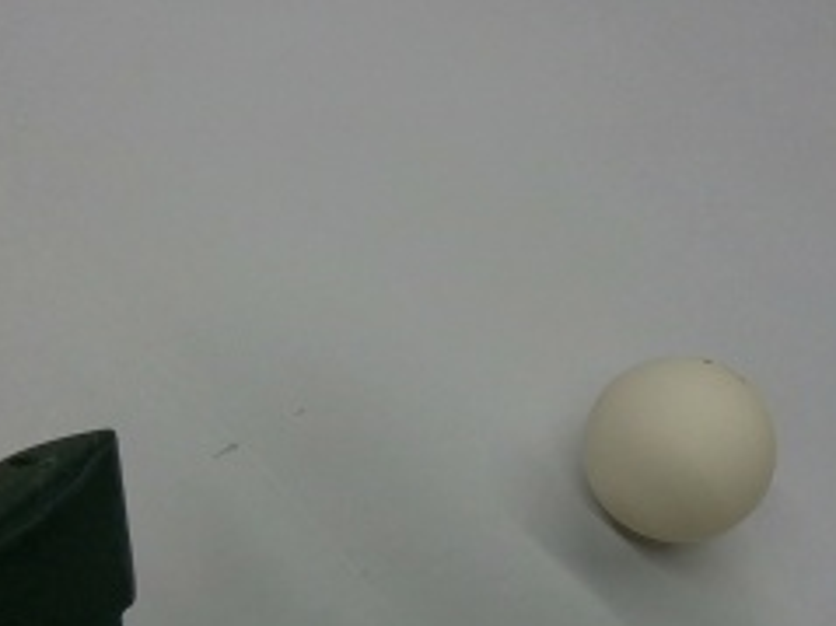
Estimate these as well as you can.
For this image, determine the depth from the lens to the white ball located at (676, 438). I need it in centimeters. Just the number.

15.1

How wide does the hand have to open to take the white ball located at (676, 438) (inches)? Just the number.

1.5

